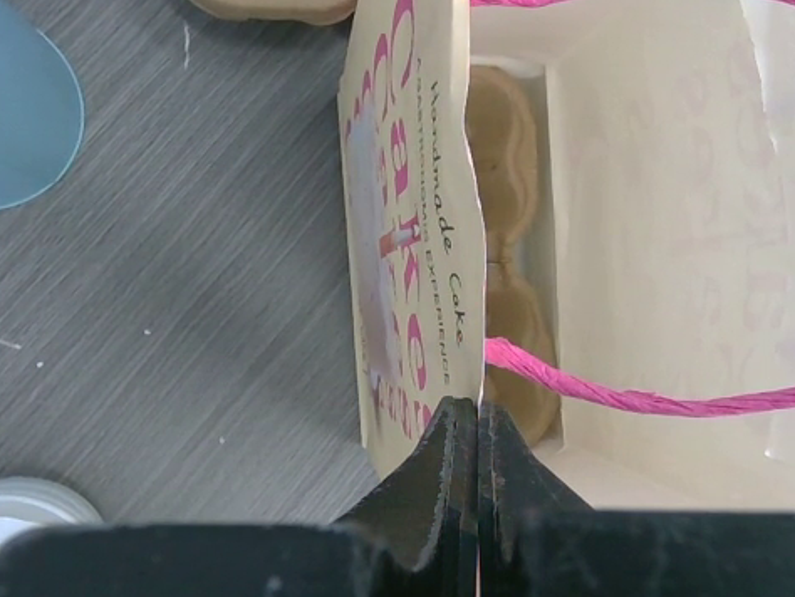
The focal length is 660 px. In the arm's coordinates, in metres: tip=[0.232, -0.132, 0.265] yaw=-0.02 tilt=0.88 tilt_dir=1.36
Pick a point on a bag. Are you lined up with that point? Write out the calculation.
Bag: pixel (720, 237)
Going straight down, the gripper lands at: (384, 356)
Error right in the image ≈ 0.124 m
Error up in the image ≈ 0.055 m
Image right, in the arm's axes = (cos(yaw), sin(yaw)) = (cos(-0.02), sin(-0.02)) = (1.000, -0.020)
Image up, in the arm's axes = (-sin(yaw), cos(yaw)) = (0.020, 1.000)
Move = error right × image right + error up × image up = 0.124 × (1.000, -0.020) + 0.055 × (0.020, 1.000) = (0.125, 0.053) m
Target = tip + move = (0.232, -0.132) + (0.125, 0.053) = (0.357, -0.079) m
Distance to move = √(0.125² + 0.053²) = 0.136 m
Lined up (within 0.02 m)? 0.136 ≥ 0.02, so no
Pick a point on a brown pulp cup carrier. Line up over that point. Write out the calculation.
Brown pulp cup carrier: pixel (500, 128)
Going straight down, the gripper lands at: (384, 356)
Error right in the image ≈ 0.065 m
Error up in the image ≈ 0.134 m
Image right, in the arm's axes = (cos(yaw), sin(yaw)) = (cos(-0.02), sin(-0.02)) = (1.000, -0.020)
Image up, in the arm's axes = (-sin(yaw), cos(yaw)) = (0.020, 1.000)
Move = error right × image right + error up × image up = 0.065 × (1.000, -0.020) + 0.134 × (0.020, 1.000) = (0.068, 0.133) m
Target = tip + move = (0.232, -0.132) + (0.068, 0.133) = (0.300, 0.001) m
Distance to move = √(0.068² + 0.133²) = 0.149 m
Lined up to begin with (within 0.02 m)? 0.149 ≥ 0.02, so no
